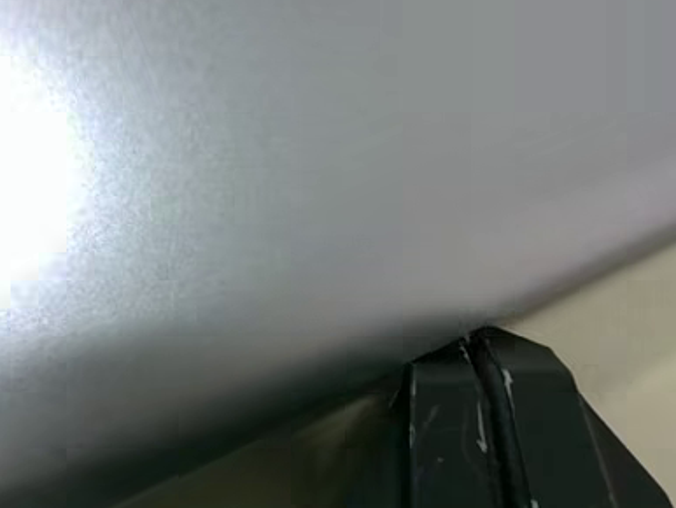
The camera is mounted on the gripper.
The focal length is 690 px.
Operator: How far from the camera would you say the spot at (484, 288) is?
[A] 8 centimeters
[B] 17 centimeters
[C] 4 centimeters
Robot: [A] 8 centimeters
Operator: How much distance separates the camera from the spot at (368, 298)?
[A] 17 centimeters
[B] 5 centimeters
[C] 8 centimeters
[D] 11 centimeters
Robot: [C] 8 centimeters
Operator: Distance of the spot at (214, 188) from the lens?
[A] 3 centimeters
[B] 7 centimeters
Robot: [B] 7 centimeters
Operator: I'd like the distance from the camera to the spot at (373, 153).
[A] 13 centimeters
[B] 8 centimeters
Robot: [B] 8 centimeters
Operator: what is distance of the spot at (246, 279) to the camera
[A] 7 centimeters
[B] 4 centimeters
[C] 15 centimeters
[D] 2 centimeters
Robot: [A] 7 centimeters
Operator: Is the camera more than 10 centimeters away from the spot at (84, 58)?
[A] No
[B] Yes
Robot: [A] No
